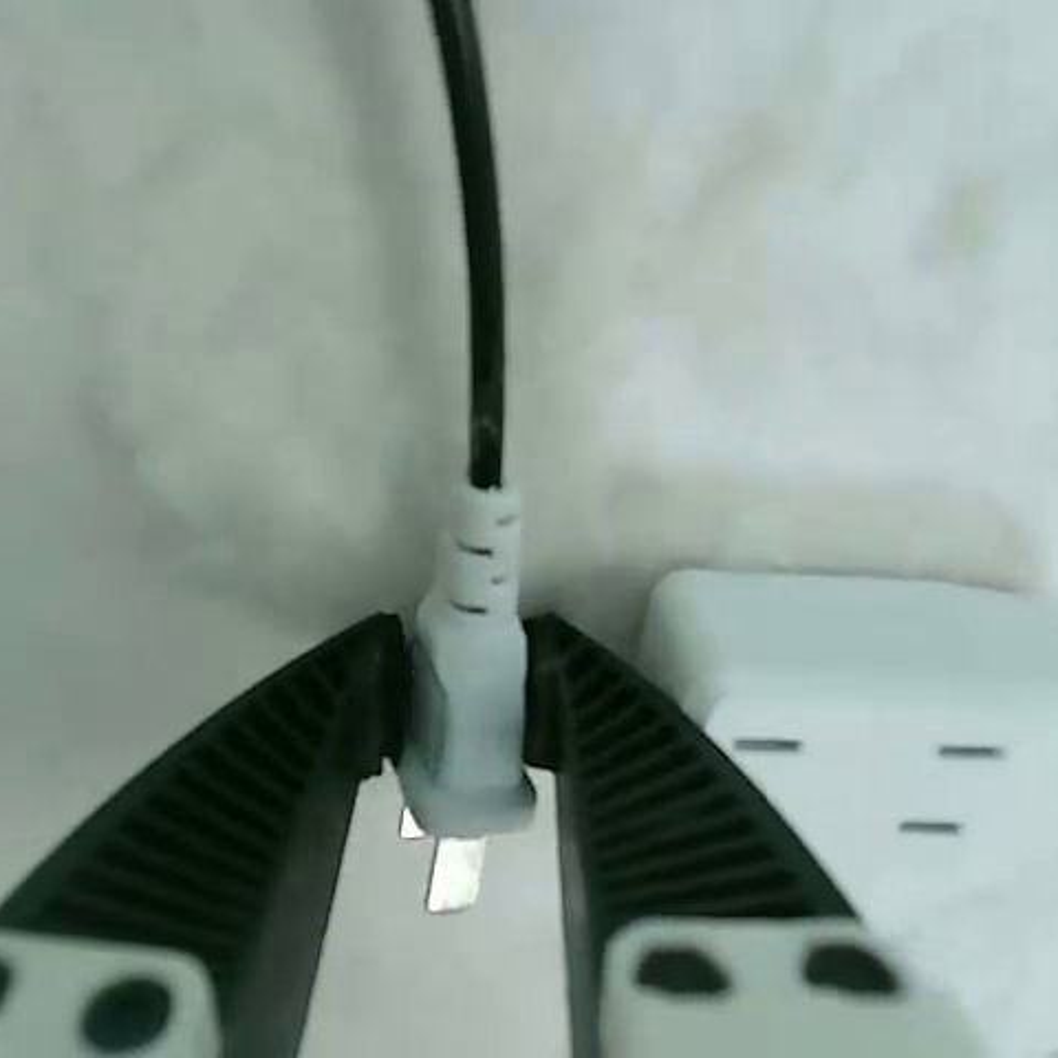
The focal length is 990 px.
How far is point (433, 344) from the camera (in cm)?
10.1
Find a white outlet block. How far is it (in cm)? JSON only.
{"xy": [891, 682], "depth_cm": 10.4}
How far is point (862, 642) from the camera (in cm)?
10.8
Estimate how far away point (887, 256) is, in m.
0.096
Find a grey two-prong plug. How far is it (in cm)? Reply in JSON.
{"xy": [468, 728], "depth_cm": 11.3}
